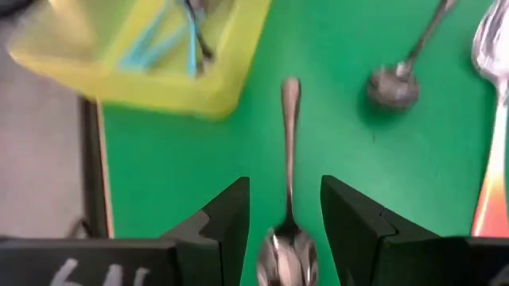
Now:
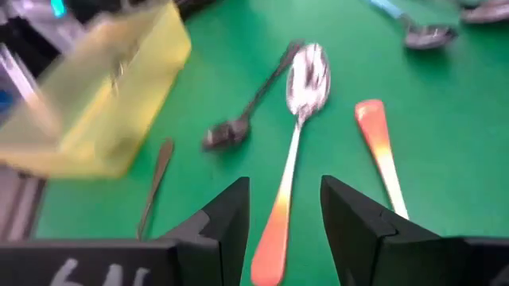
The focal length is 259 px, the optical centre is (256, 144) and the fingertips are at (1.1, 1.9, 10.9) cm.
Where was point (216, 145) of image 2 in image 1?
[383, 105]
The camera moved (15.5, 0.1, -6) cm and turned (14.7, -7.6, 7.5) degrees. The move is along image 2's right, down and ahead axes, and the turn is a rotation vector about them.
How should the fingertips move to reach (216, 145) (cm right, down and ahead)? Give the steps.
Same point in image 1: (383, 105)
Lens distortion: small
With the camera's turn undone = (383, 105) rotated by (-14.7, 7.6, -7.5) degrees = (424, 152)
Shift in x = 424 - 216 = 208 px
Pixels from centre = 424 - 256 = 168 px
Depth = (focal length * move right - pixels from centre * move ahead) / shift = (259 * 15.5 - 168 * (-6)) / 208 = (4014.5 - (-1008)) / 208 = 5022.5 / 208 = 24.1 cm
Right of the camera = (x - centre x) * depth / focal length = (216 - 256) * 24.1 / 259 = -3.7 cm
Down from the camera = (y - centre y) * depth / focal length = (145 - 144) * 24.1 / 259 = 0.1 cm
Offset = (right, down, depth) - fingertips = (-3.7, 0.1, 24.1) - (1.1, 1.9, 10.9) = (-4.8, -1.8, 13.2) cm
Would closing now pinch that exact spot? no
